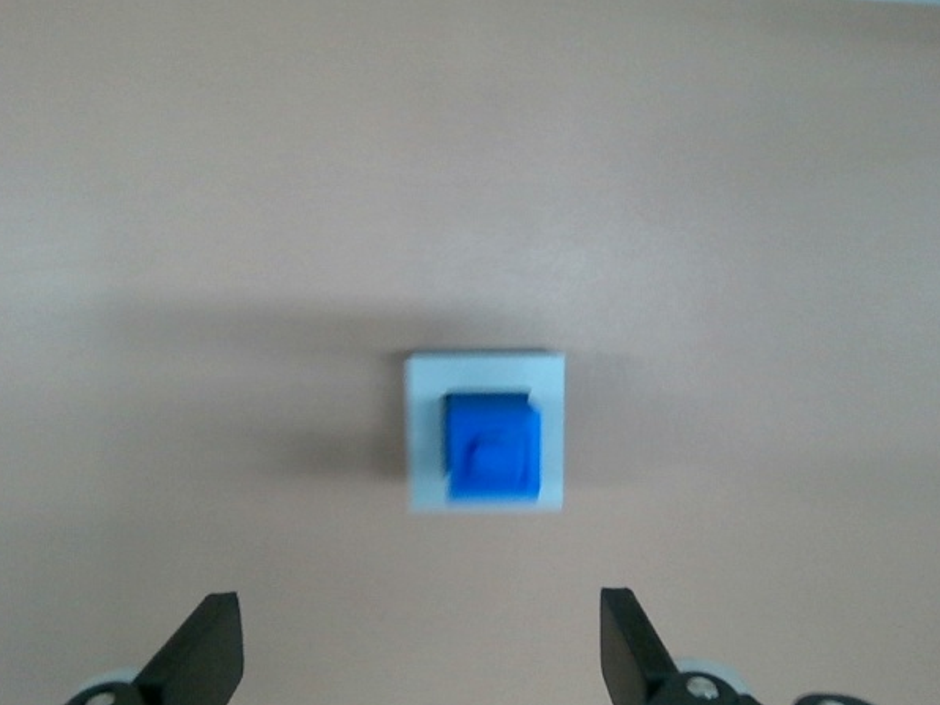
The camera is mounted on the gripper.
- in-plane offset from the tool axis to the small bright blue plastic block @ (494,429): right by 2.5 centimeters / up by 0.1 centimeters
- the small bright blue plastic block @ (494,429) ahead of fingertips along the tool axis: 18.0 centimeters
